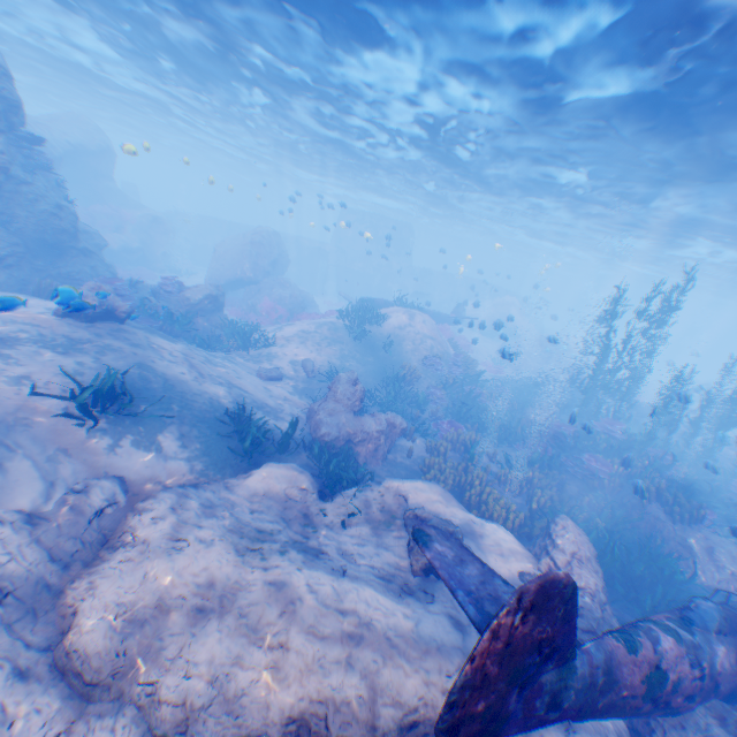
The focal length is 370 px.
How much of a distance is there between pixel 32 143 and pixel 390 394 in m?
17.1

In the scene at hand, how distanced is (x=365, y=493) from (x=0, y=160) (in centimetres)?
1610

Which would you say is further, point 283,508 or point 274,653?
point 283,508

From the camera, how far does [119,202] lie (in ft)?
106

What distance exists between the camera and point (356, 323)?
20922 mm

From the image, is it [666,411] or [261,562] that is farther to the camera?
[666,411]

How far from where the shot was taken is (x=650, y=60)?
982 cm

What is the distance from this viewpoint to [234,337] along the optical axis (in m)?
16.9

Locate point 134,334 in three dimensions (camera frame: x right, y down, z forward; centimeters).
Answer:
(-693, -100, 1089)

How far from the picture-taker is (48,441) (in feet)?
21.9

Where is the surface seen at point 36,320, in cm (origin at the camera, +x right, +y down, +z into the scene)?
(-872, -125, 967)

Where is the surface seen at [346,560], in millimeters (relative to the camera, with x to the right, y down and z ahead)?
(-432, 3691, 7094)

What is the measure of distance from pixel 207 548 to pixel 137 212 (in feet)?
111

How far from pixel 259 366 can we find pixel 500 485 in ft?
33.3

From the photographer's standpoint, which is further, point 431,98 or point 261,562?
point 431,98

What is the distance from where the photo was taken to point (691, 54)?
923 cm

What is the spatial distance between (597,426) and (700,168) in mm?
11355

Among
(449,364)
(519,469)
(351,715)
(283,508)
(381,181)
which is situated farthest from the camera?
(381,181)

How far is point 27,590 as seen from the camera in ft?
17.2

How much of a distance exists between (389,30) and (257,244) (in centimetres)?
1820

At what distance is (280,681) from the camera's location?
4.99m

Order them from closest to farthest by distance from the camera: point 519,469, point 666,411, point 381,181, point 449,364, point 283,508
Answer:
point 283,508 < point 519,469 < point 666,411 < point 449,364 < point 381,181

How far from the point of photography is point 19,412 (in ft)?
22.2
